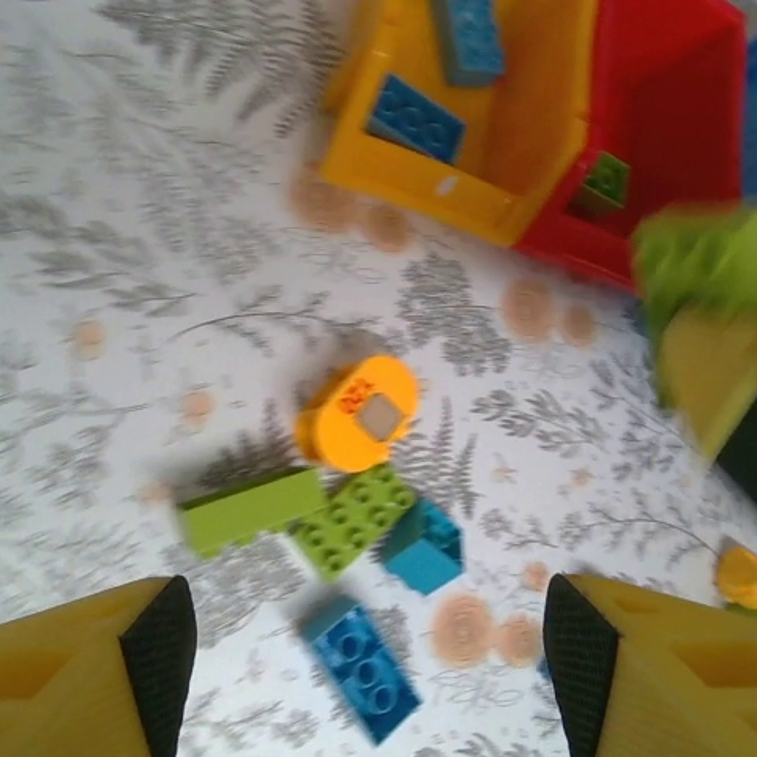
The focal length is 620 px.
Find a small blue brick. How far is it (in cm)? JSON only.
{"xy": [464, 35], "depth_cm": 35.7}
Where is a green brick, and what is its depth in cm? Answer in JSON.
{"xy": [372, 500], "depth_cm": 31.6}
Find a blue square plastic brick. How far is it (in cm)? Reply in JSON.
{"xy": [355, 655], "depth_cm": 29.4}
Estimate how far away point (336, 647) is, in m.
0.29
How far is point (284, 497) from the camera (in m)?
0.28
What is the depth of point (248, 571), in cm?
29.7
